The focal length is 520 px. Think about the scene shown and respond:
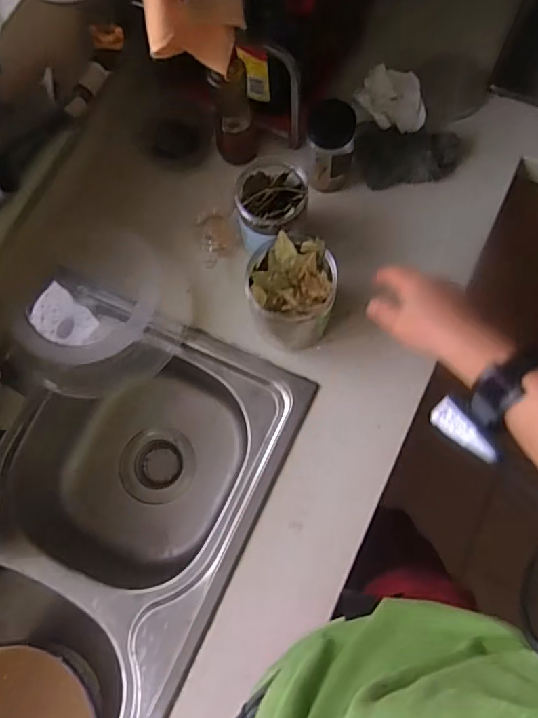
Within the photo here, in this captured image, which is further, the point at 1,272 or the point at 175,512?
the point at 175,512

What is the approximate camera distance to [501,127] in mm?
718

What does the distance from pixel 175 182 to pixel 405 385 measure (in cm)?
40.4

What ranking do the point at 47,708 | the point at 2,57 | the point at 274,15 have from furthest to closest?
the point at 47,708, the point at 274,15, the point at 2,57

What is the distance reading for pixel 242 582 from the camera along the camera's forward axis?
1.945ft

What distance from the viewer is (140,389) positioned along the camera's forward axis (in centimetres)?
81.2

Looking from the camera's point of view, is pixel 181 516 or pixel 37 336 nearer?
pixel 37 336

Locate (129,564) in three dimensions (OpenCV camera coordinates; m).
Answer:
(-0.199, 0.292, 0.746)

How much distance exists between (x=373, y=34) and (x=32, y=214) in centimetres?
58.9

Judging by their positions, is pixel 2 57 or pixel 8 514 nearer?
pixel 2 57

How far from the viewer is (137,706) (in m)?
0.573

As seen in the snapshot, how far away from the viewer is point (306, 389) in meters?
0.640

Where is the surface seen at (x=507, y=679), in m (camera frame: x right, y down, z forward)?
(0.123, 0.165, 0.271)

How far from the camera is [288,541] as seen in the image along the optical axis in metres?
0.602

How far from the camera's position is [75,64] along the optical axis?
619 mm

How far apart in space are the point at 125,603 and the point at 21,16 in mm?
650

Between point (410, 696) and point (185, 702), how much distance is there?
408 mm

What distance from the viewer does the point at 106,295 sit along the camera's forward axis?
2.118 ft

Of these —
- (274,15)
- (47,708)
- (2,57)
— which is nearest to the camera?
(2,57)

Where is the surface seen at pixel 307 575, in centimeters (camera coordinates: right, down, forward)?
(4.4, 24.4, 59.3)

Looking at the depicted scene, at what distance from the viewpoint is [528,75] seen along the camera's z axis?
84.6 cm

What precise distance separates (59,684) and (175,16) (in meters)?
0.809

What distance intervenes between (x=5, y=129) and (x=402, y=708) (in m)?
0.576
